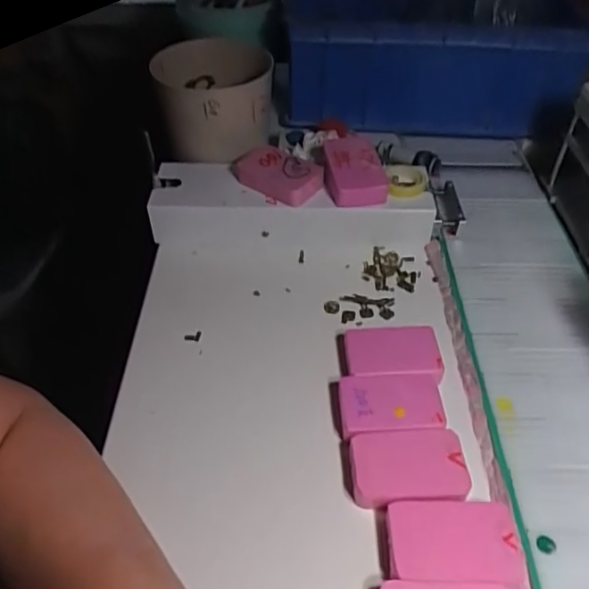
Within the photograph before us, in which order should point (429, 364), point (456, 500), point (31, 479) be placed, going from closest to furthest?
point (31, 479), point (456, 500), point (429, 364)

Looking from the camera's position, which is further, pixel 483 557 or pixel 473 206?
pixel 473 206

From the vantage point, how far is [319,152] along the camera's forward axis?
0.561m

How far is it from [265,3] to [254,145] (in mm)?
221

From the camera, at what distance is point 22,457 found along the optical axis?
30.7 centimetres

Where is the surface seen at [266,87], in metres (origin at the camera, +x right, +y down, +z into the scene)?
(-0.027, -0.200, 0.540)

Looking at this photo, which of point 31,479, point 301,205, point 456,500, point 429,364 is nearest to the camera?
point 31,479

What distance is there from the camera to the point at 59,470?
12.05 inches

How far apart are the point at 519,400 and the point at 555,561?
109mm

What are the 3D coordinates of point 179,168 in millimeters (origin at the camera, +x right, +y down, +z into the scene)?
(-112, -124, 549)

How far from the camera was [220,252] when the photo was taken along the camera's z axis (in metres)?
0.519

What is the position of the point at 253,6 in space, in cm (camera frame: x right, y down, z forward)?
(-4.9, -34.1, 66.3)

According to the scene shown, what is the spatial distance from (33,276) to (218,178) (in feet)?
1.619

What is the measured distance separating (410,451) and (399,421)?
0.073ft

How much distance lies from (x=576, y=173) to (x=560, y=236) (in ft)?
0.302

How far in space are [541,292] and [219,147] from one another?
322 mm

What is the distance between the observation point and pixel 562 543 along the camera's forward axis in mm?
326

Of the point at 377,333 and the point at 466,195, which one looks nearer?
the point at 377,333

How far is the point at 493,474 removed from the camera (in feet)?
1.196

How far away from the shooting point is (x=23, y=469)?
30.2 cm

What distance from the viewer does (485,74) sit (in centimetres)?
62.6

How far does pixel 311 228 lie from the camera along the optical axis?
1.679ft
